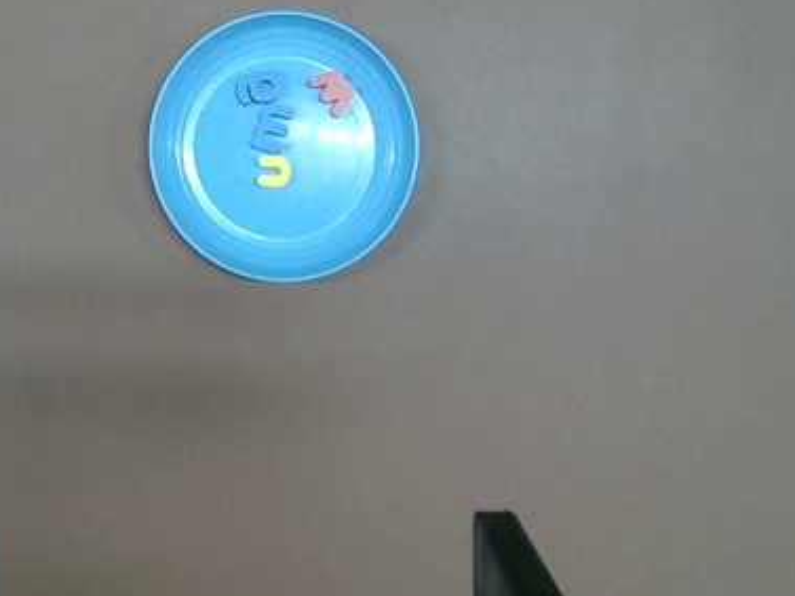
Prompt: narrower than 34 cm, the blue plate?
Response: yes

Prompt: What is the depth value of the blue plate in centimeters?
Response: 61.3 cm

